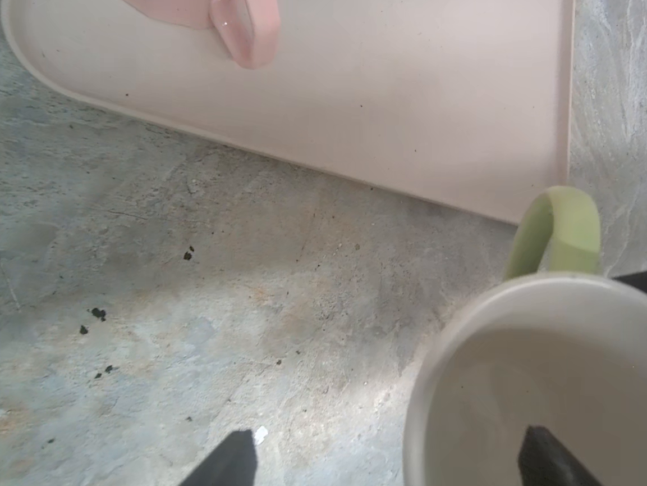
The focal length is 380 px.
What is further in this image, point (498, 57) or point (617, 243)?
point (617, 243)

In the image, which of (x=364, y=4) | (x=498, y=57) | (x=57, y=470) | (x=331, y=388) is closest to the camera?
(x=57, y=470)

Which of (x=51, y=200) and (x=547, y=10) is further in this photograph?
(x=547, y=10)

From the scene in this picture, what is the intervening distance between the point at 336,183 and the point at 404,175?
5.2 cm

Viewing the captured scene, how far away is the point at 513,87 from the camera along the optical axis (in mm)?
306

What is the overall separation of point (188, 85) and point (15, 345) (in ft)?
0.46

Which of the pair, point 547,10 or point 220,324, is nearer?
point 220,324

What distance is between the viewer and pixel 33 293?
19.9 centimetres

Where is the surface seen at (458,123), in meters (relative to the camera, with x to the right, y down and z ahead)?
(0.108, -0.088, 0.283)

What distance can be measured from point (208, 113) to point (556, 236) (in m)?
0.19

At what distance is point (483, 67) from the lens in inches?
11.63

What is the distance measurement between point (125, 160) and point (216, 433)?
5.62 inches

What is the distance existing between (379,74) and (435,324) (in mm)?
174

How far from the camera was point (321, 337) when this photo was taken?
0.24m

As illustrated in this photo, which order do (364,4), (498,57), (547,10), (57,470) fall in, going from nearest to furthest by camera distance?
(57,470) → (364,4) → (498,57) → (547,10)

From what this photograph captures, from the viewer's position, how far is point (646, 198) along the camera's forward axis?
37.0 cm

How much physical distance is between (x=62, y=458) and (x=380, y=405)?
16.5cm

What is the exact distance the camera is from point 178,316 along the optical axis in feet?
0.71

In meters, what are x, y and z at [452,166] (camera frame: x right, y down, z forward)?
(0.100, -0.055, 0.278)

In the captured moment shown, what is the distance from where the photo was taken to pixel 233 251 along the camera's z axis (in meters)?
0.23

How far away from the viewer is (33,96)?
0.20 m

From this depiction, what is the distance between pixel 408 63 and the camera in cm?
27.1

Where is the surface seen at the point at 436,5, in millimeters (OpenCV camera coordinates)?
(90, -175, 282)
